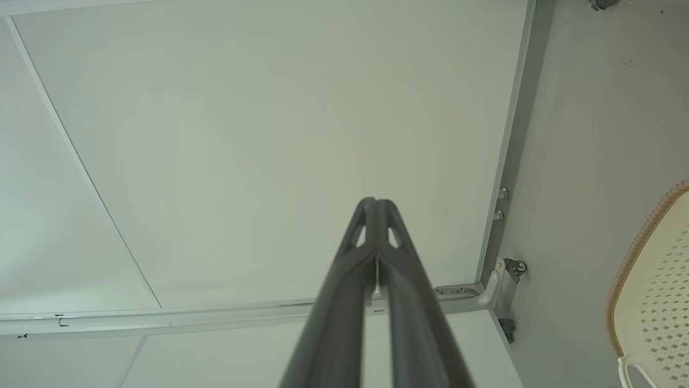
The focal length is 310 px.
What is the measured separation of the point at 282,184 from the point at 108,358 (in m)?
0.764

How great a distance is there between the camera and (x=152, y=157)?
0.856m

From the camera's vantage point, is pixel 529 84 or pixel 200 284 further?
pixel 200 284

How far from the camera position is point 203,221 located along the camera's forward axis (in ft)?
3.166

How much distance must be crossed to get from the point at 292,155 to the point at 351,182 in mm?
185

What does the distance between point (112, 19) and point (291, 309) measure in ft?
3.051

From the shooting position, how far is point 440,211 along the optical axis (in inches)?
37.48

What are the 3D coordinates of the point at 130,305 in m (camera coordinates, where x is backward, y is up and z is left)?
(-1.149, -0.397, 0.763)

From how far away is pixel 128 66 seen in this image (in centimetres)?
73.8

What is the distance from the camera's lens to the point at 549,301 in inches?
31.05

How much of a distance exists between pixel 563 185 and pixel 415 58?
0.470 meters

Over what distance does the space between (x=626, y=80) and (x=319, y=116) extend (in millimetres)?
647

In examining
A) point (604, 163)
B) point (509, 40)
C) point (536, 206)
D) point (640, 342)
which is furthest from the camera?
point (536, 206)

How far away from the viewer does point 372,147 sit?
2.764 ft

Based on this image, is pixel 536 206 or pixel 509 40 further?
pixel 536 206

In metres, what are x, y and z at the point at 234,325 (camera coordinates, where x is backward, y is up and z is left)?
(-1.045, -0.429, 0.357)

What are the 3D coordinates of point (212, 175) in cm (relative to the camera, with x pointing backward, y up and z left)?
(-88.5, 5.2, 36.9)

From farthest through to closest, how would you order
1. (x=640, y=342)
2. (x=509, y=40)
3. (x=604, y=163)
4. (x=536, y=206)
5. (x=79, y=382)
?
(x=79, y=382), (x=536, y=206), (x=509, y=40), (x=604, y=163), (x=640, y=342)

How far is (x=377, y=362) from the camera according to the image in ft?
2.882

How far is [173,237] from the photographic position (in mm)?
998

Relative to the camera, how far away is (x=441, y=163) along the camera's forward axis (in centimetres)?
86.6

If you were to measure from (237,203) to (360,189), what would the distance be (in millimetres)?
364

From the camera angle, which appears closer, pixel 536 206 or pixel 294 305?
pixel 536 206
